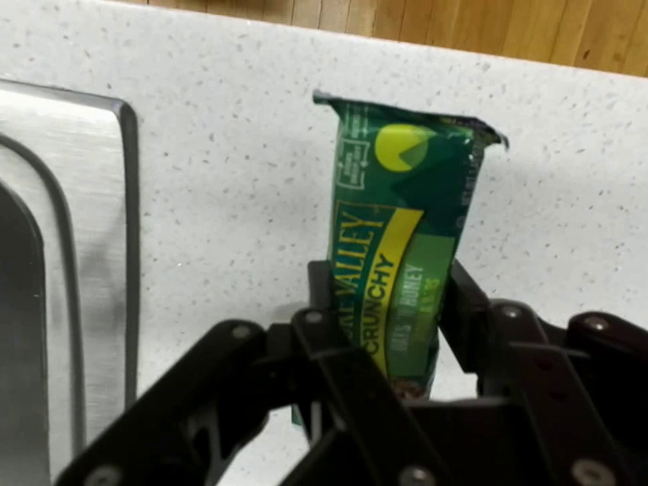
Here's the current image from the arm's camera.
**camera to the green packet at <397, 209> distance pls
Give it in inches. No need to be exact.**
6

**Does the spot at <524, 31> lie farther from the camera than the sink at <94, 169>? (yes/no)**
Yes.

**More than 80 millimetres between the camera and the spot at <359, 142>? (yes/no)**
Yes.

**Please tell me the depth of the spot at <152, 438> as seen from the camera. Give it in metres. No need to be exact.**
0.09

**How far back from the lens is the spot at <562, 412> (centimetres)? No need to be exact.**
9

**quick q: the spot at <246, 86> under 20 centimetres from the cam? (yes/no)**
No.

